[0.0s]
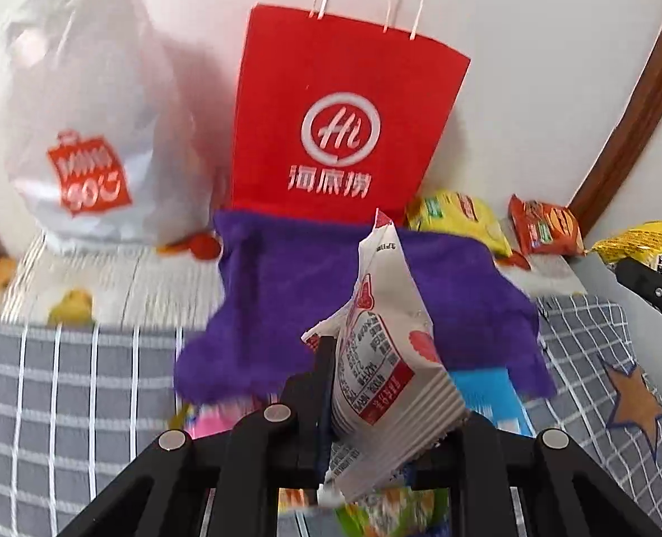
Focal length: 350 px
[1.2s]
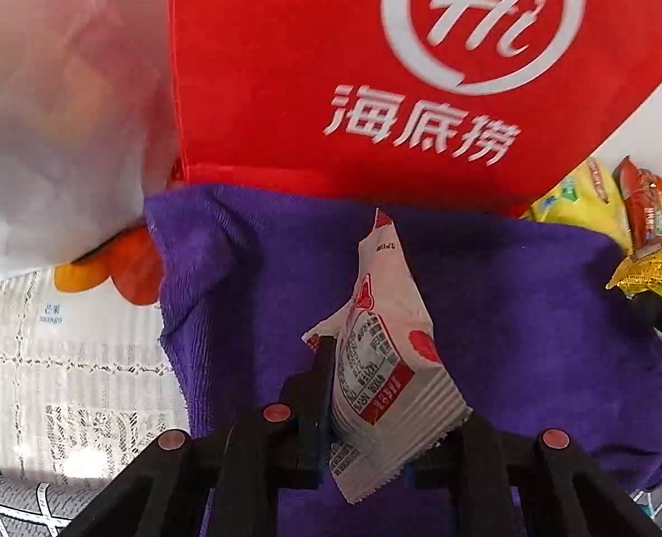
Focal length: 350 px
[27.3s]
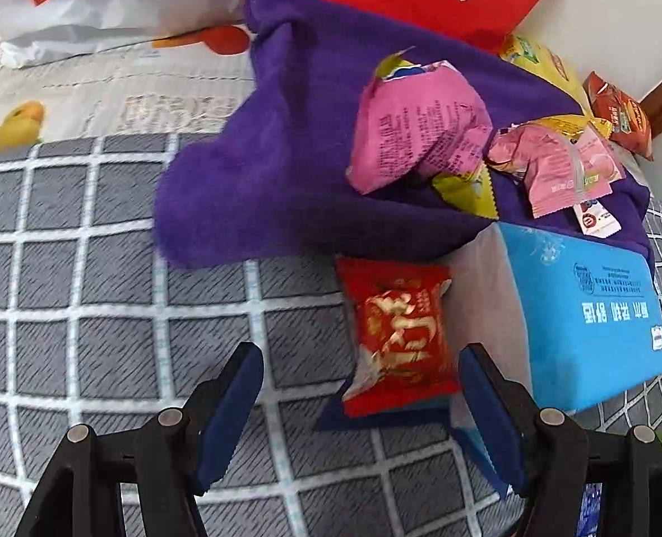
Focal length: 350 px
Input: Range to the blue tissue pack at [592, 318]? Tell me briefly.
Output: Its depth is about 12.1 cm.
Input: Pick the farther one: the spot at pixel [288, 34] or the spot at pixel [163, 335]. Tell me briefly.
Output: My answer is the spot at pixel [288, 34].
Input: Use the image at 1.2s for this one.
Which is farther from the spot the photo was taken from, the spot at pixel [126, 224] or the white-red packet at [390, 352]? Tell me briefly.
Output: The spot at pixel [126, 224] is the more distant one.
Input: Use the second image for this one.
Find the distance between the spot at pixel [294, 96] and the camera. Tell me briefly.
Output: Estimated at 12.6 cm.
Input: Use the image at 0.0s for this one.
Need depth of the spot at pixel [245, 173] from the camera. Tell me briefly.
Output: It's roughly 37.0 cm from the lens.
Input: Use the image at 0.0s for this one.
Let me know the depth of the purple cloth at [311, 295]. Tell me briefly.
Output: The purple cloth at [311, 295] sits about 37.5 cm away.
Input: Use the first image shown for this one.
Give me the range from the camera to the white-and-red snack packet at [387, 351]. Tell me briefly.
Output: Around 7.2 cm.
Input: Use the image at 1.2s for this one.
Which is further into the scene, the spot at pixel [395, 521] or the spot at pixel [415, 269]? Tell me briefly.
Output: I think the spot at pixel [415, 269].
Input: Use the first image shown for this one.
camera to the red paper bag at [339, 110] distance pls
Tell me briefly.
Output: Roughly 33.1 cm.
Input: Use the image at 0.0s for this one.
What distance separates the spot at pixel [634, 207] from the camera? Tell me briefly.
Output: Close to 49.1 cm.
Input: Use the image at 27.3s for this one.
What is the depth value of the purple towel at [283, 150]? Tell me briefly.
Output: 13.9 cm from the camera.
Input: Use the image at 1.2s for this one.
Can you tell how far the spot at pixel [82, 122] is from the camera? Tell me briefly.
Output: 10.9 cm.
